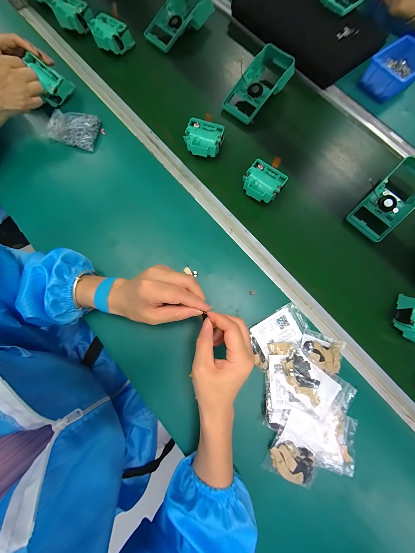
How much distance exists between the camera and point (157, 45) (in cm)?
48.8

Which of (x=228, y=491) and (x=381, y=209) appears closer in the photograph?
(x=228, y=491)

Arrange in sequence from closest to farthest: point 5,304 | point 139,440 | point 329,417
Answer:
point 5,304 < point 329,417 < point 139,440

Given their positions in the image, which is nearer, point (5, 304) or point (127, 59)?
point (5, 304)

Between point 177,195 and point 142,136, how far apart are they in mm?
149

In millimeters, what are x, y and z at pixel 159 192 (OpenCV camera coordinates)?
(-110, -193, 454)

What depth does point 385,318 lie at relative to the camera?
38.3 cm

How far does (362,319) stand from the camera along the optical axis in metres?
0.411

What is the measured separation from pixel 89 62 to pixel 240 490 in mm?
937

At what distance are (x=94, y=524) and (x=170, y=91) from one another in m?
0.929

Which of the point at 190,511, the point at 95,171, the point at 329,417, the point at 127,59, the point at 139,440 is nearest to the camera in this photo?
the point at 190,511

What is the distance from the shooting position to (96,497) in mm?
210

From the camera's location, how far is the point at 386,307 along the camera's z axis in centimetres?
38.6

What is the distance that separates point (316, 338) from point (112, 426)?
34.3 centimetres

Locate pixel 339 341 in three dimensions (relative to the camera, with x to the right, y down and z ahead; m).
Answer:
(0.233, 0.114, 0.347)

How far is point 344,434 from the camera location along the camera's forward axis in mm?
318

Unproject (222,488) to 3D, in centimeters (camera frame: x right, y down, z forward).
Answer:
(1.9, 26.4, 24.5)

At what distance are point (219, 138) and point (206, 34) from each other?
14.47 inches

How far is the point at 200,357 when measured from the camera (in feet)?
0.781

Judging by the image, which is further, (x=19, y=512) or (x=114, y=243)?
(x=114, y=243)

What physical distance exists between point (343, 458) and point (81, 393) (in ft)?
1.307

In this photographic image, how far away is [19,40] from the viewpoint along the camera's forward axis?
0.368m

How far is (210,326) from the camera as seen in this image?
0.862 ft
